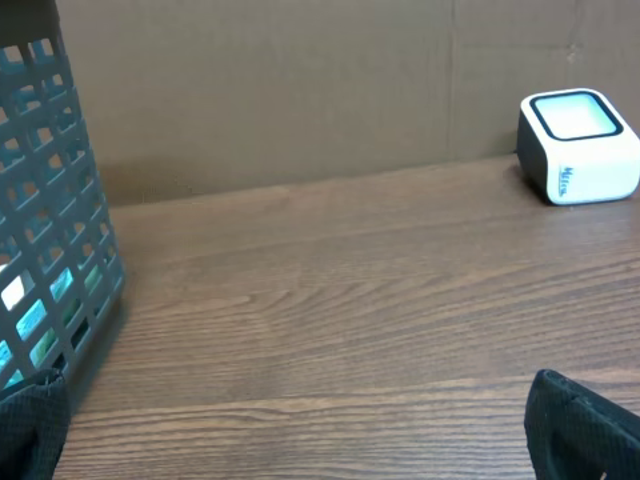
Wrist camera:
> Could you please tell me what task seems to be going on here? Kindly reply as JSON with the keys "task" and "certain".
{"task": "possibly moving an item between the table and the basket, though nothing is being held between the jaws yet", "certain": false}
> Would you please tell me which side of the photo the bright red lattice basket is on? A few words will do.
Left side, but it's grey, not red.
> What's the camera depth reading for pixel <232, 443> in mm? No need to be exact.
Its depth is about 281 millimetres.
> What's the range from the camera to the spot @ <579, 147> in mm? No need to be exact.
About 460 millimetres from the camera.
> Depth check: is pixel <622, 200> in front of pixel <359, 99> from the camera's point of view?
Yep
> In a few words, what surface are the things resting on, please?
A brown wood-grain tabletop.
